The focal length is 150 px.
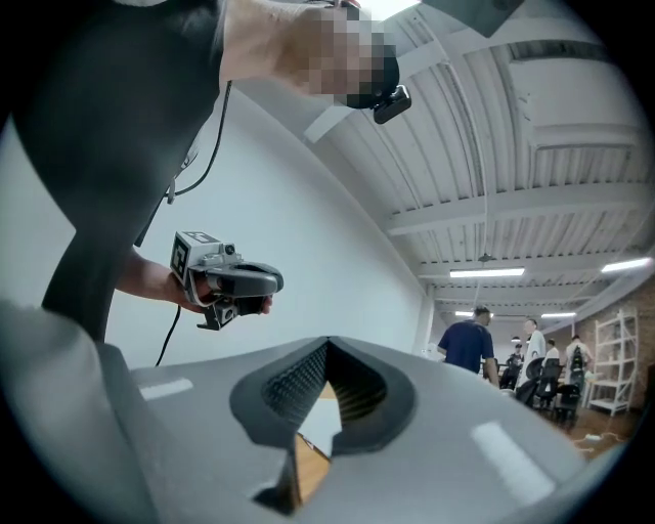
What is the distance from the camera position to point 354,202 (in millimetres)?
1867

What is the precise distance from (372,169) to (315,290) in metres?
1.632

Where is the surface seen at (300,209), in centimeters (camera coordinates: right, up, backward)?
(-29.3, 51.9, -145.3)

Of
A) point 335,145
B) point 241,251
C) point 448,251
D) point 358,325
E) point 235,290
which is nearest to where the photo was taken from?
point 235,290

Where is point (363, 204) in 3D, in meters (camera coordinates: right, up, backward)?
(0.440, 0.759, -1.923)

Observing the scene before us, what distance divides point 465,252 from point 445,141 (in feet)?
7.207

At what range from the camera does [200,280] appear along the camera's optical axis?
18.5cm

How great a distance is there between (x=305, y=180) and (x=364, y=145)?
2.666 feet

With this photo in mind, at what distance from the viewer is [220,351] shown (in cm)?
91.4

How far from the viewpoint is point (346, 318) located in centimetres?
182.2

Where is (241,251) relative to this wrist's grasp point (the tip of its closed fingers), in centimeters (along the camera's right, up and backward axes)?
(-67.7, 13.6, -97.8)

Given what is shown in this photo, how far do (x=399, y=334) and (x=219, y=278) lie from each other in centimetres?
348.0

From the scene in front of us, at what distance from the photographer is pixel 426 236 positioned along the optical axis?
2.517 m

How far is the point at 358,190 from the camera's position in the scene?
1872mm

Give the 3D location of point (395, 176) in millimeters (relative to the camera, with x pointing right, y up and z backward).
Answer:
(830, 1090, -1730)

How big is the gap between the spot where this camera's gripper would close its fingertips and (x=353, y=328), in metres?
1.999

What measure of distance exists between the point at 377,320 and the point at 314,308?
127.0 cm

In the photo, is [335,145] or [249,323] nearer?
[249,323]

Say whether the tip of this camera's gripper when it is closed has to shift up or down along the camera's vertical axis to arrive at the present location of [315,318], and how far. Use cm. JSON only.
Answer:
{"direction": "down", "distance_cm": 52.9}

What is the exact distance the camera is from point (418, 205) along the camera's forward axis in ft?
6.527

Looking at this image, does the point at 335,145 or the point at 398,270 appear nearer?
the point at 335,145

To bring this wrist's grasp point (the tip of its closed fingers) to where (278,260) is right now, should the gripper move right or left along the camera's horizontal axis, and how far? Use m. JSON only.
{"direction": "left", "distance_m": 0.437}

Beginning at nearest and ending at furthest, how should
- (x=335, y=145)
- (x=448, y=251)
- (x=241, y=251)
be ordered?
1. (x=241, y=251)
2. (x=335, y=145)
3. (x=448, y=251)

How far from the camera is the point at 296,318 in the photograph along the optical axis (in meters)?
1.372

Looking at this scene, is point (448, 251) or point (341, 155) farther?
point (448, 251)

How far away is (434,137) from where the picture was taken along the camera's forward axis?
1.119 m

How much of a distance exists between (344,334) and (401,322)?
182.3cm
